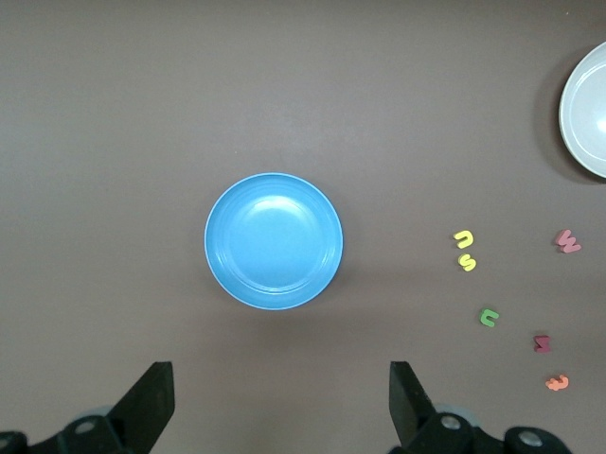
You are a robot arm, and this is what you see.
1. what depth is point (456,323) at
55.6 centimetres
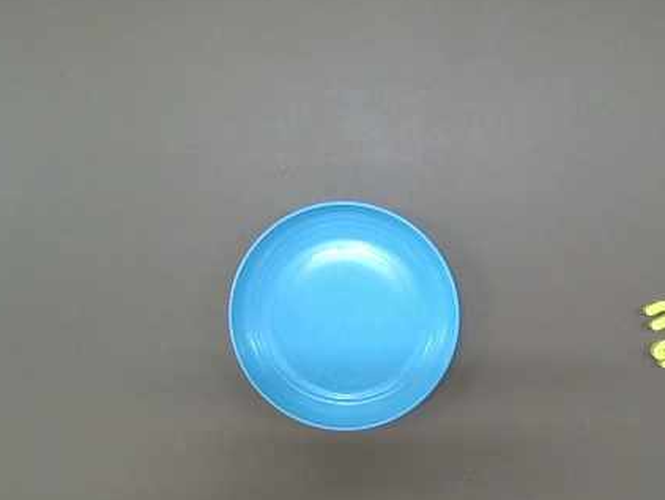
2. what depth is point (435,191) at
53.5 centimetres
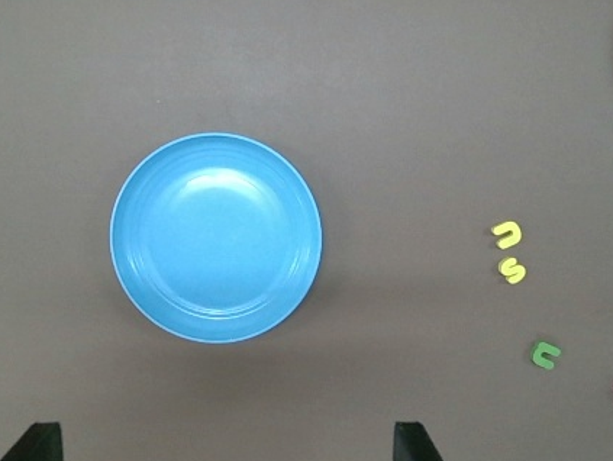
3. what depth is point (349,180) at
54.4 centimetres
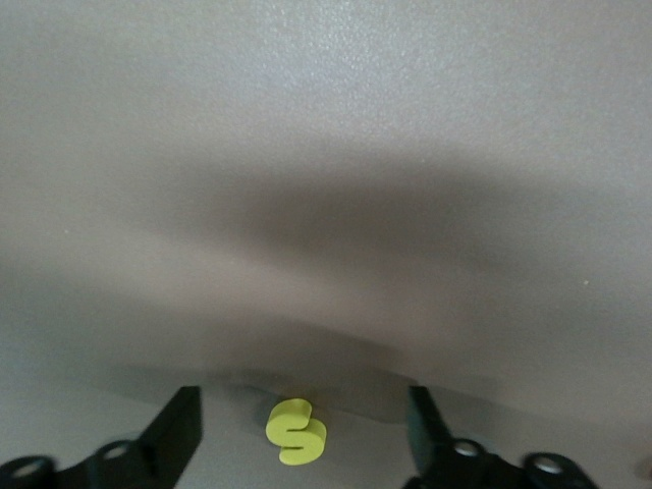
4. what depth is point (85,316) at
15.1 centimetres
